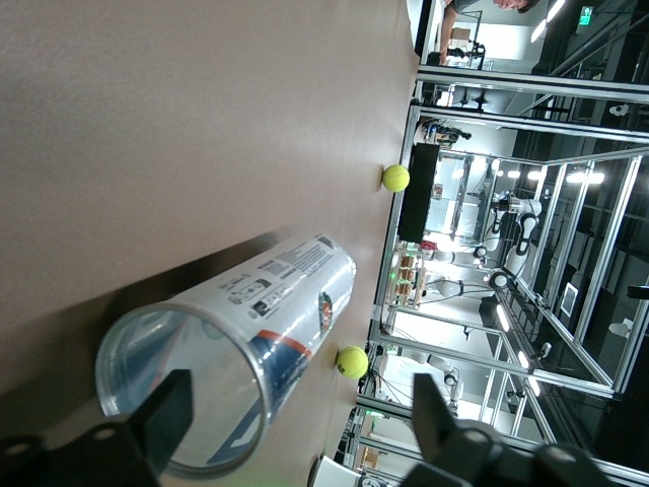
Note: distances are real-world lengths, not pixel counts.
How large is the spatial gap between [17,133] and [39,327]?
6.2 centimetres

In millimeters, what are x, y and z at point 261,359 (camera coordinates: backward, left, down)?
(-154, 26, 44)

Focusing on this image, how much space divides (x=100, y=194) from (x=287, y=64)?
0.190m

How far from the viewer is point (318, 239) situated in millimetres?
299

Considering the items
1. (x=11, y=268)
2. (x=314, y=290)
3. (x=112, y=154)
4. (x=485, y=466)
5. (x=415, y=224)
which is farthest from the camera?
(x=415, y=224)

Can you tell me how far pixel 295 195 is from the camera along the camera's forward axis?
36.1 cm

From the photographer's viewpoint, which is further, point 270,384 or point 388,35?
point 388,35

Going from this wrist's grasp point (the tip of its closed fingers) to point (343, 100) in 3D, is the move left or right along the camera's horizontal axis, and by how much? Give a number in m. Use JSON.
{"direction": "right", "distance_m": 0.029}

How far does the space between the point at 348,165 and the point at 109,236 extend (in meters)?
0.440

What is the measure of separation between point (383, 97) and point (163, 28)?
2.147 ft

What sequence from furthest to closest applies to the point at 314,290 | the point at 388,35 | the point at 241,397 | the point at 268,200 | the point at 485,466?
the point at 388,35 > the point at 268,200 > the point at 314,290 > the point at 241,397 > the point at 485,466

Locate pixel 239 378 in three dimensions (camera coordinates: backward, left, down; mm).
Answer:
(-203, 45, 68)

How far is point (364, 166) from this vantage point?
2.300 ft

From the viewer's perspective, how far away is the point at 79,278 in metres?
0.142

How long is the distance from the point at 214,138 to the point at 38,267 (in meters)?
0.113

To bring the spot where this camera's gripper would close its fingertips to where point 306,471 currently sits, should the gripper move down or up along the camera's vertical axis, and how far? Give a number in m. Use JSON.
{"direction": "down", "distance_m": 0.352}

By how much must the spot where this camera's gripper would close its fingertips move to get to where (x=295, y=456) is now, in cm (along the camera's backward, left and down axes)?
(-42.3, 3.8, 25.0)

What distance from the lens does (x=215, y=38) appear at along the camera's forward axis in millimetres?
195

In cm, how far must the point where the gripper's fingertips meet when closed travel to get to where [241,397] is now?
4.6

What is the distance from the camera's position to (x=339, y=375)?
35.26 inches

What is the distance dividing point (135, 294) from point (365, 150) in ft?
1.840

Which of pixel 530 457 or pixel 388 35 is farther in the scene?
pixel 388 35

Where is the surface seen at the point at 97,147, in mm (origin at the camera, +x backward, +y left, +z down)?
(-139, 82, -36)

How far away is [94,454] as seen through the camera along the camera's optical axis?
0.098 m

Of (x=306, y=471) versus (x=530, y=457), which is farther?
(x=306, y=471)

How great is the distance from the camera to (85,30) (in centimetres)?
12.6

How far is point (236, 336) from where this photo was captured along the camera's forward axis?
15.1 cm
